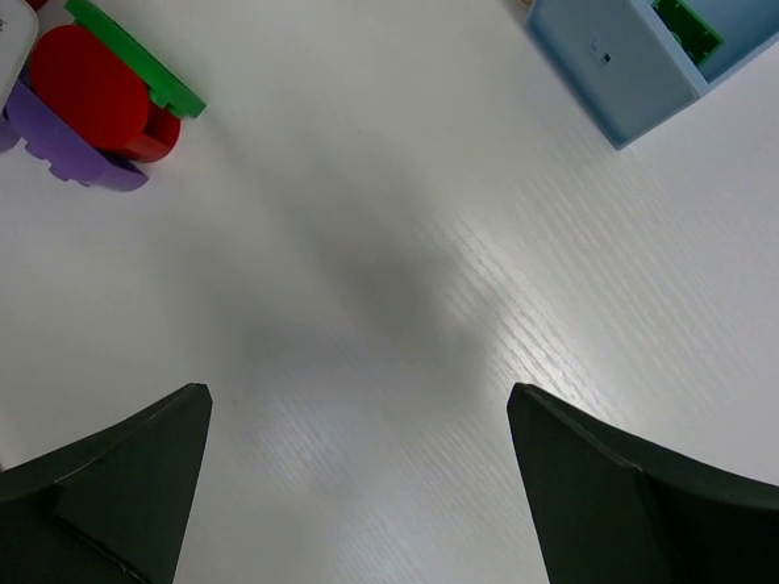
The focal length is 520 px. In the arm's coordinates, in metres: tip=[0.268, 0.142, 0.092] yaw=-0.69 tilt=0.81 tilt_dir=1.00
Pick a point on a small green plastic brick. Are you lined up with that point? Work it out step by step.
Small green plastic brick: at (171, 95)
Spot straight below the gripper: (387, 354)
Error right in the picture ≈ -0.095 m
Error up in the picture ≈ 0.120 m
Picture right, in the arm's axes = (cos(yaw), sin(yaw)) = (cos(-0.69), sin(-0.69)) = (0.771, -0.637)
Picture up, in the arm's axes = (-sin(yaw), cos(yaw)) = (0.637, 0.771)
Move = error right · picture right + error up · picture up = -0.095 · (0.771, -0.637) + 0.120 · (0.637, 0.771) = (0.003, 0.153) m
New position = tip + move = (0.268, 0.142) + (0.003, 0.153) = (0.271, 0.295) m
Distance to move = √(0.003² + 0.153²) = 0.153 m
Lined up (within 0.02 m)? 0.153 ≥ 0.02, so no
